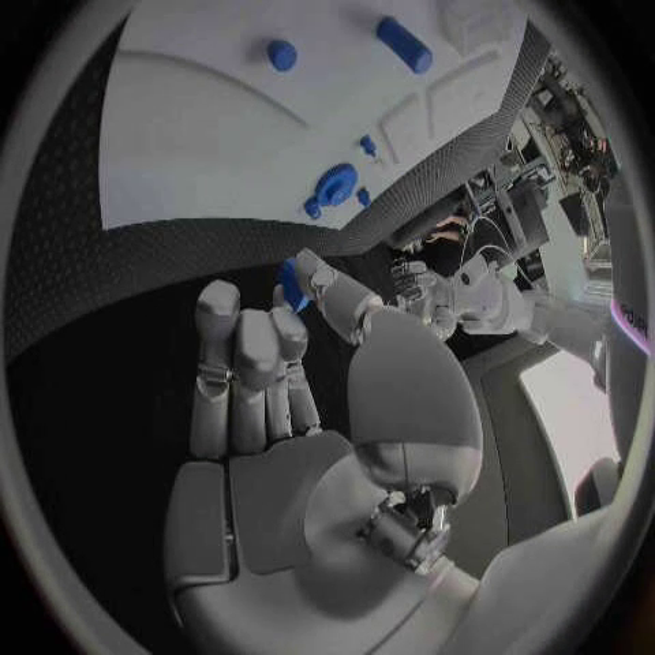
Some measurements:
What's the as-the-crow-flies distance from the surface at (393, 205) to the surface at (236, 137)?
427 mm
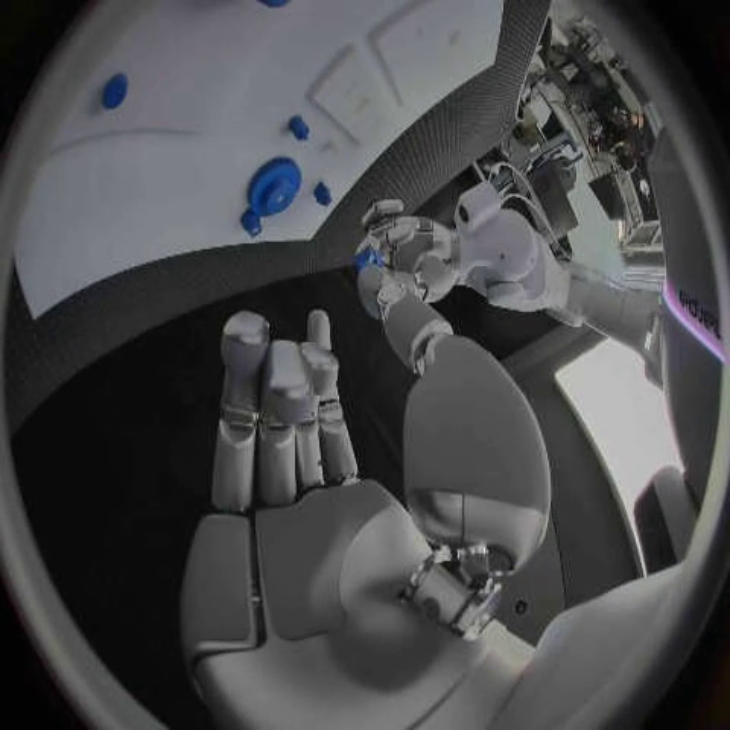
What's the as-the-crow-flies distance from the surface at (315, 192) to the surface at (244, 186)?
105 mm
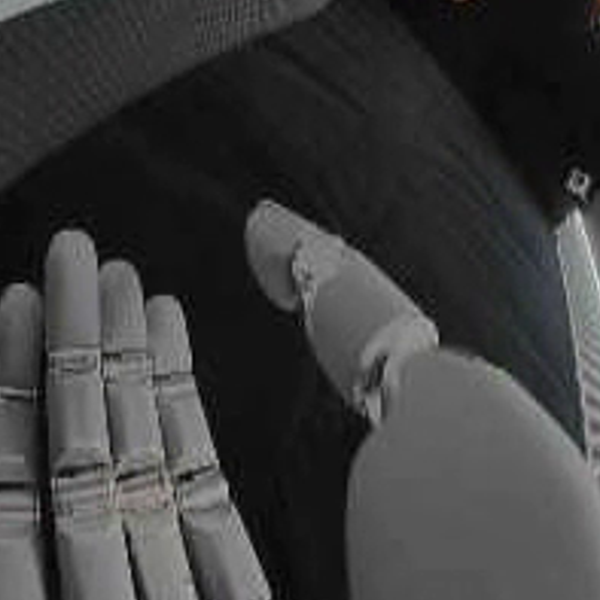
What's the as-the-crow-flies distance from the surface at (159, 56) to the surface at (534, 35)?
2979 mm
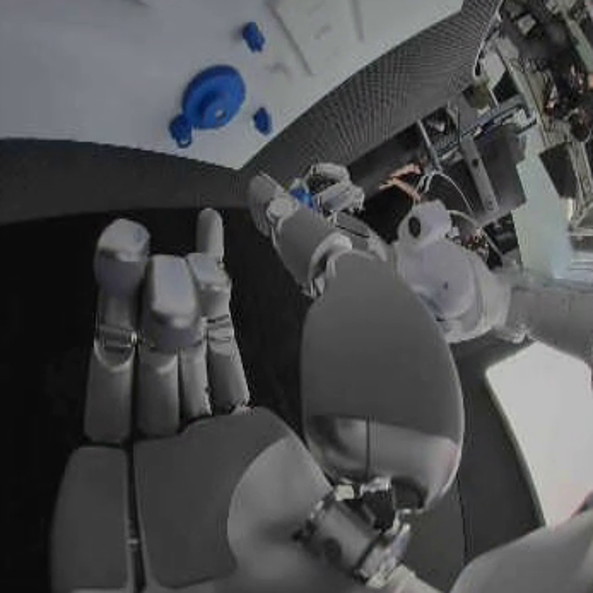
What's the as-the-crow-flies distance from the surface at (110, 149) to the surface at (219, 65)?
119 mm
